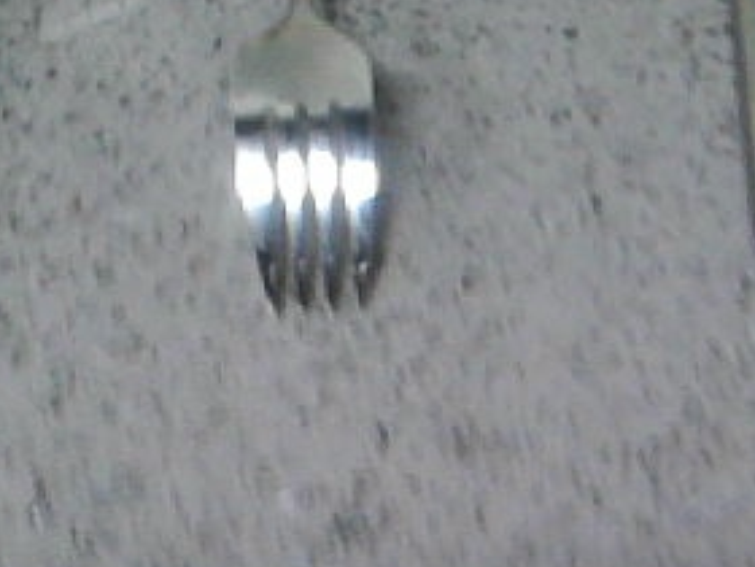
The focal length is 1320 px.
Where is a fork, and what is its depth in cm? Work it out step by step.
Position in the image: (303, 76)
Edge pixels: (240, 48), (355, 41)
Apparent size = sqrt((355 - 240)^2 + (48 - 41)^2) = 115 px
True size: about 2.0 cm
Distance = focal length * true size / apparent size = 1320 * 2.0 / 115 = 23.0 cm
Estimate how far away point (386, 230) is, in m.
0.230
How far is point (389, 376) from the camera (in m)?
0.219
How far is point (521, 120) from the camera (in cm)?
23.9
